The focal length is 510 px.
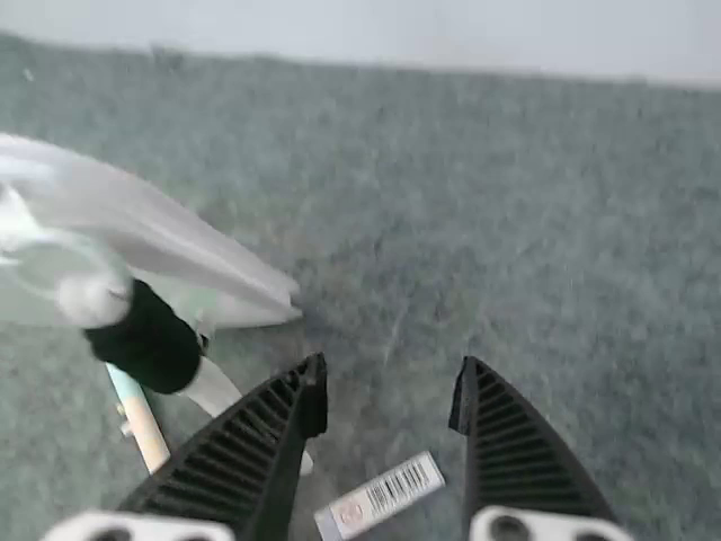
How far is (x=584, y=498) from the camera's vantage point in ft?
0.26

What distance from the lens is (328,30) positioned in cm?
44.7

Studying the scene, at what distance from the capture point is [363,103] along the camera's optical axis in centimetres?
43.8

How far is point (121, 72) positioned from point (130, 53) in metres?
0.03

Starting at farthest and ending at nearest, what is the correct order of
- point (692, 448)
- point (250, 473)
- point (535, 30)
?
point (535, 30) > point (692, 448) > point (250, 473)

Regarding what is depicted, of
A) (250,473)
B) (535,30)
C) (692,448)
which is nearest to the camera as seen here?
(250,473)

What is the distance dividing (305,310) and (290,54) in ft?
0.91

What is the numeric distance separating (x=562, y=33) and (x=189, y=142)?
1.050 ft

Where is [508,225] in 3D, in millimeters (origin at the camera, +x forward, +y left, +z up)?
(346, -94, 31)

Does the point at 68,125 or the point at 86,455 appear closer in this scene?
the point at 86,455

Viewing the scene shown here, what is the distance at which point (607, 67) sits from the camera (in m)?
0.40

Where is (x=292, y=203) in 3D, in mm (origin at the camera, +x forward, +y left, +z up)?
(391, 60, 52)

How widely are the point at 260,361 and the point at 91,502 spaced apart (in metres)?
0.12

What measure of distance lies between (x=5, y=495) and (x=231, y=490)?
0.998ft

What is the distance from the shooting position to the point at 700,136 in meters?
0.36

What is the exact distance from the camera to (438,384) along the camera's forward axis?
29.1 centimetres

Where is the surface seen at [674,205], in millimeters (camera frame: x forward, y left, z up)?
(334, -199, 43)

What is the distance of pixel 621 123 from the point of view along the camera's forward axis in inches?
14.86

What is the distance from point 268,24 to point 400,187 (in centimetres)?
21.4

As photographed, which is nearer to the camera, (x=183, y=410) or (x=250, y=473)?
(x=250, y=473)

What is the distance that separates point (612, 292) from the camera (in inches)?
12.08

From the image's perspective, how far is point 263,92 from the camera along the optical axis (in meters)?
0.47

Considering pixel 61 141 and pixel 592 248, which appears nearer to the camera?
pixel 592 248
